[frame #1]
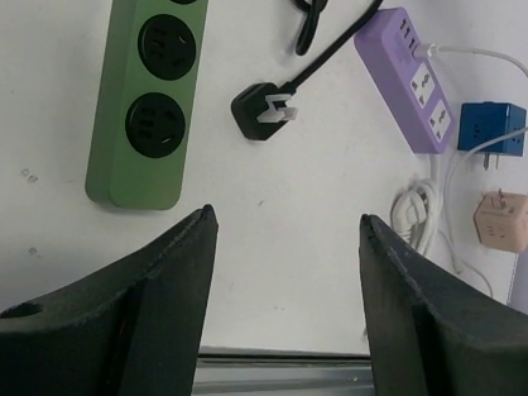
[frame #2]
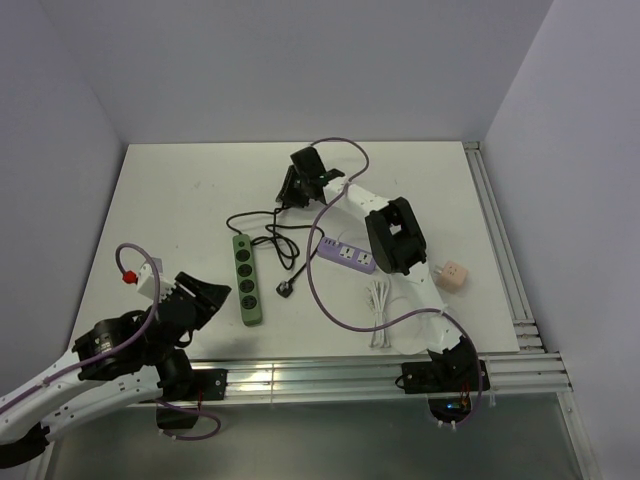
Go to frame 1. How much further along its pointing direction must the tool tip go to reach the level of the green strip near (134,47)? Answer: About 137mm.
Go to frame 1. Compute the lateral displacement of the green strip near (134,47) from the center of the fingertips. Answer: Left 90mm.
